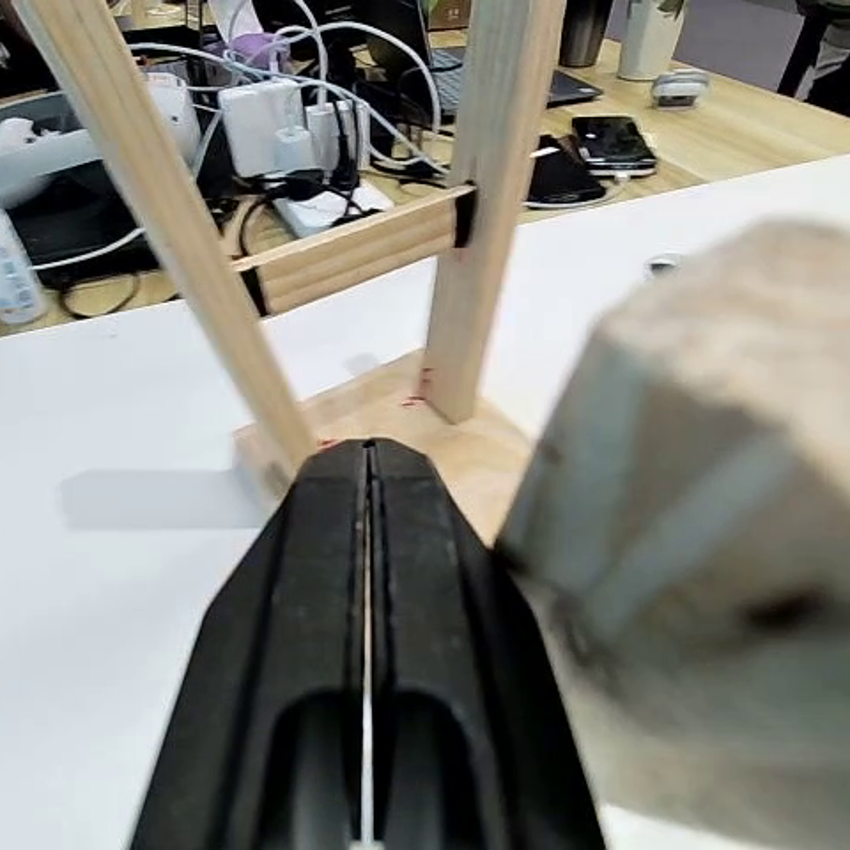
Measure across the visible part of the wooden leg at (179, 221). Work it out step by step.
Physical size ~ 2.2 cm
Endpoints: (149, 239), (204, 208)
Size in pixels = sqrt((204 - 149)**2 + (239 - 208)**2) = 63 px
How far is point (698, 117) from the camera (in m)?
0.697
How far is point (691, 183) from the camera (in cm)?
57.3
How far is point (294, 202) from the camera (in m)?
0.526
